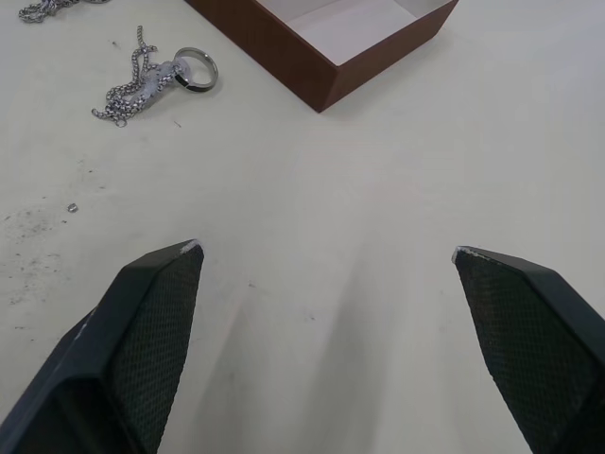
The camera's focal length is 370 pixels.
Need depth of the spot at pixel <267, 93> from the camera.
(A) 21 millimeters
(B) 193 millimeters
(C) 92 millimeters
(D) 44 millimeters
B
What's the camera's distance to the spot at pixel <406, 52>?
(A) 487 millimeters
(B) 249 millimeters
B
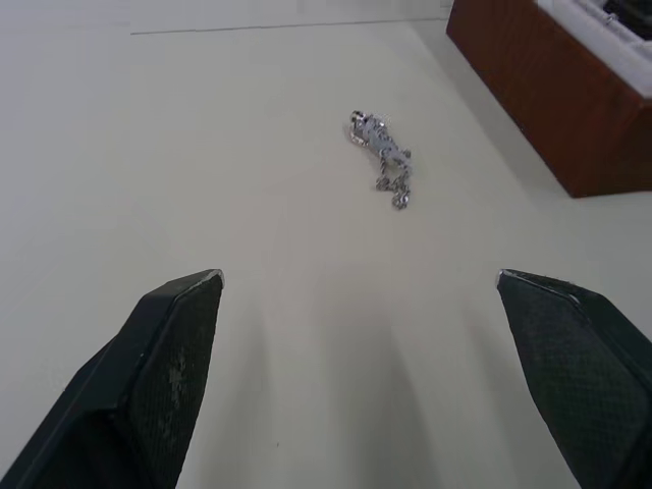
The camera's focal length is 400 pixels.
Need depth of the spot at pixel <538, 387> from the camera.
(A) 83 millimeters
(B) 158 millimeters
A
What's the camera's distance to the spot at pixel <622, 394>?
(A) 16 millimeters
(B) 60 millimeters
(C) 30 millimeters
B
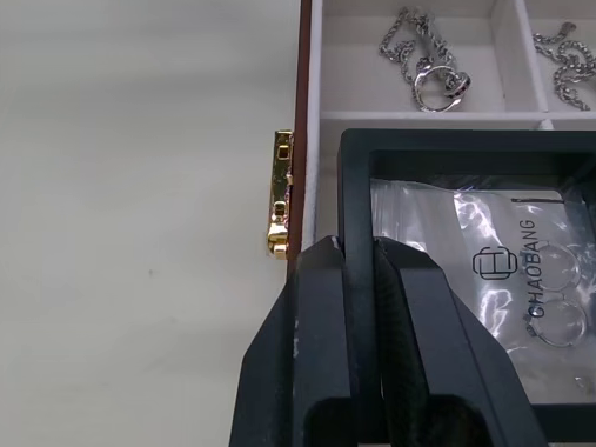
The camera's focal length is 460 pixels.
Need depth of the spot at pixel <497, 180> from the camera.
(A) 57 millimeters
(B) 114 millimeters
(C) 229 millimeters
B
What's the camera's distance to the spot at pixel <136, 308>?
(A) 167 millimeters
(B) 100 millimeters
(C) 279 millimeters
A
